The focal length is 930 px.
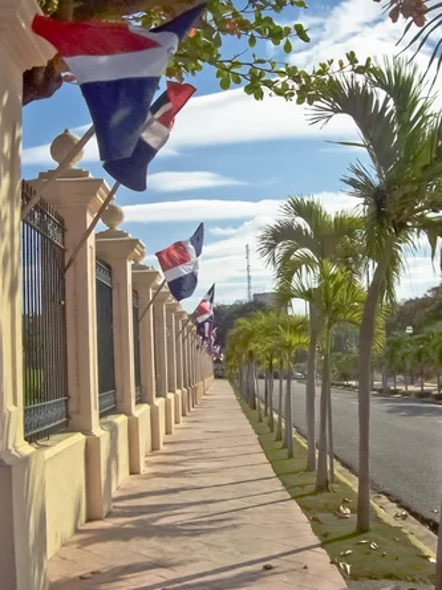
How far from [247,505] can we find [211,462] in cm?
496

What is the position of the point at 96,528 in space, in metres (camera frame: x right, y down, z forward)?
(-1.22, 2.28, 9.13)

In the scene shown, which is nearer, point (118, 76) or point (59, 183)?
point (118, 76)

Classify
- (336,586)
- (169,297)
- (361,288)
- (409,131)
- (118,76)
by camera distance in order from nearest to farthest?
(118,76) → (336,586) → (409,131) → (361,288) → (169,297)

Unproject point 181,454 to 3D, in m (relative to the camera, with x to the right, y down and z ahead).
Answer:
(-0.72, 2.90, 17.02)

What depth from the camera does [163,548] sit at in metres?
8.17

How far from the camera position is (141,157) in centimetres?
653

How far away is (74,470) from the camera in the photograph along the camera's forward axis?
881 cm

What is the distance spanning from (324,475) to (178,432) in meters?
11.1

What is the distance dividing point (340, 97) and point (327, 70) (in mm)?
460

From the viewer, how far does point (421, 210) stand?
26.4 feet

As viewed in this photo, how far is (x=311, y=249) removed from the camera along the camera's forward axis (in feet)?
39.6

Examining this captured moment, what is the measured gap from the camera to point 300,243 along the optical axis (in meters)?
12.2

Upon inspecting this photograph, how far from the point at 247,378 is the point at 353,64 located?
34378mm

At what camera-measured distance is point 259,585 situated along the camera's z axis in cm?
677

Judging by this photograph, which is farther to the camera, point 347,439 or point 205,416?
point 205,416

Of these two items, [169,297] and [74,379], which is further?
[169,297]

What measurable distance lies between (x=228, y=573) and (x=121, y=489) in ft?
16.4

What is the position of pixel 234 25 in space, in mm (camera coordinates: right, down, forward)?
(122, -2468, 8511)

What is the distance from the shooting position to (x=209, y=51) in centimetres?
841

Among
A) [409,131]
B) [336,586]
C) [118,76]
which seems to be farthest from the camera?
[409,131]

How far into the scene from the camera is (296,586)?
22.0 ft

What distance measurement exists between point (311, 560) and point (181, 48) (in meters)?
4.56
